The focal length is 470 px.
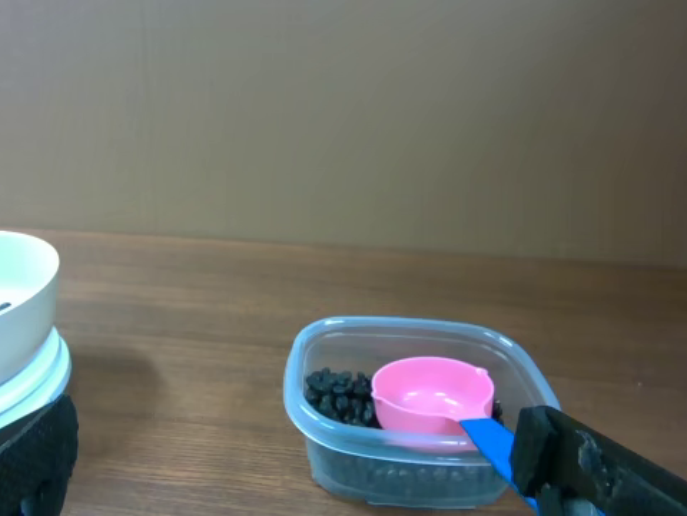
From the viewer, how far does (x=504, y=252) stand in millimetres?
662

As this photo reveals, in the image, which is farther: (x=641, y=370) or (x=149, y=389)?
(x=641, y=370)

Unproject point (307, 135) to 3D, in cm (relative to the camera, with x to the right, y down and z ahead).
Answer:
(-4.7, -15.4, 58.2)

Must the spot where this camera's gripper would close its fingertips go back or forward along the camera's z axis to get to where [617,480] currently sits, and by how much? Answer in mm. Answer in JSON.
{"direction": "back", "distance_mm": 22}

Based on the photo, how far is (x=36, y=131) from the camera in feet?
1.844

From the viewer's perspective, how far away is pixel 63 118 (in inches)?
21.94

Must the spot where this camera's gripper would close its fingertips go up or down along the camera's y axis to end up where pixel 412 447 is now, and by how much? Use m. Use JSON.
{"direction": "down", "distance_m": 0.063}

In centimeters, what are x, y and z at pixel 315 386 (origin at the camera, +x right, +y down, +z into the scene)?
(-1.9, 8.5, 30.7)

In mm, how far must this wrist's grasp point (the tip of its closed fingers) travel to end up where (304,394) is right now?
187

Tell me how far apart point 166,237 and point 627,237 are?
0.626m

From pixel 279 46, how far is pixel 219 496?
1.547 feet

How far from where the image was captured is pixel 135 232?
0.623m

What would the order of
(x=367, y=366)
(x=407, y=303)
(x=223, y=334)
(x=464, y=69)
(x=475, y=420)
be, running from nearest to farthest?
(x=475, y=420), (x=367, y=366), (x=223, y=334), (x=407, y=303), (x=464, y=69)

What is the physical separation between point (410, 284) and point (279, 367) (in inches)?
8.58

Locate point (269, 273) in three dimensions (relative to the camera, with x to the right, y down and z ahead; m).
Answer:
(-0.089, 0.018, 0.553)

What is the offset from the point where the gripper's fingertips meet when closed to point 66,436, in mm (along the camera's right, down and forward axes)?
(-46, 1, -8)

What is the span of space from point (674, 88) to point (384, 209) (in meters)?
0.367

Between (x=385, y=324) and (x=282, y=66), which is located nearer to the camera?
(x=385, y=324)

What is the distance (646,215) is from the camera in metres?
0.647

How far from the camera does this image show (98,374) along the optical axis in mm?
364

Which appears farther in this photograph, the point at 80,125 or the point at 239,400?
the point at 80,125

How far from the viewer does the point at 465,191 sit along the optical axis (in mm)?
622

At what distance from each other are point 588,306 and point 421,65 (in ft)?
1.108

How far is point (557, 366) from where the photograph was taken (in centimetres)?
43.9

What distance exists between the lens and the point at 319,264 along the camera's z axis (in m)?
0.585

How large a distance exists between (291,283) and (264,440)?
0.233 m

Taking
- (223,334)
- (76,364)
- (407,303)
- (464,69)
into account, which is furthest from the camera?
(464,69)
